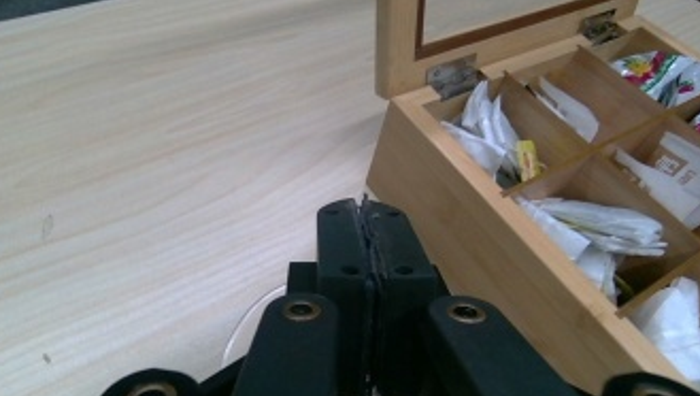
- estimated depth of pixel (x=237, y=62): 37.5cm.
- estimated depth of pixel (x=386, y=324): 8.1cm.
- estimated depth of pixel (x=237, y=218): 28.3cm.
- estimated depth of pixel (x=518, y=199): 23.7cm.
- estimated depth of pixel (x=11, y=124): 30.1cm.
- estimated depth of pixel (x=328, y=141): 33.5cm.
